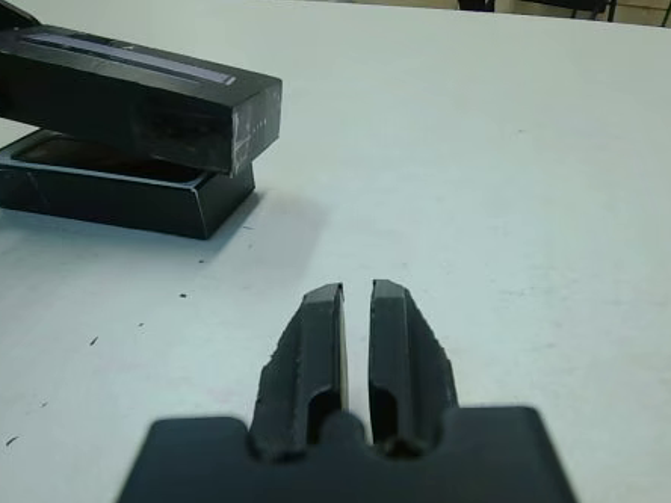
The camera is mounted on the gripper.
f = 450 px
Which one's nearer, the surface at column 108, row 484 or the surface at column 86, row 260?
surface at column 108, row 484
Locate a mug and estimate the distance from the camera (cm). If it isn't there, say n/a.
n/a
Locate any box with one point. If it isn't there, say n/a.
column 115, row 189
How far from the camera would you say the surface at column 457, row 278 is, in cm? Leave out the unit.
17.0
